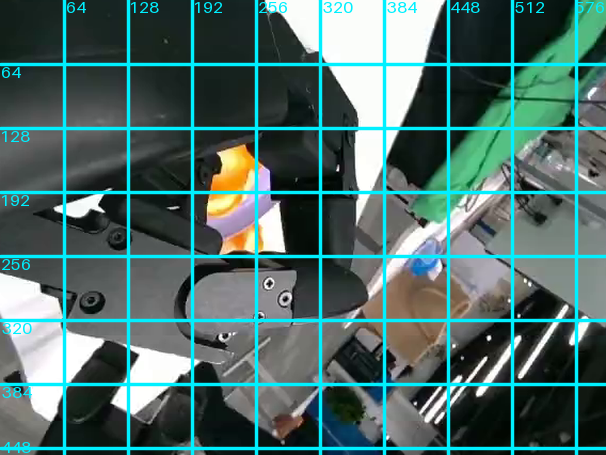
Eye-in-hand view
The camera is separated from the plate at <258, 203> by 44.6 cm.
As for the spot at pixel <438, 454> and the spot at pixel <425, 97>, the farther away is the spot at pixel <438, 454>.
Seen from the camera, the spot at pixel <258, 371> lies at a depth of 326.8 cm.
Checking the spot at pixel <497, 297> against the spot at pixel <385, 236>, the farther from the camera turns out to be the spot at pixel <497, 297>.
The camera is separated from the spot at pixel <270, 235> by 57.4 cm.
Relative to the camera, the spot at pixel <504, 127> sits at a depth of 76.8 cm.
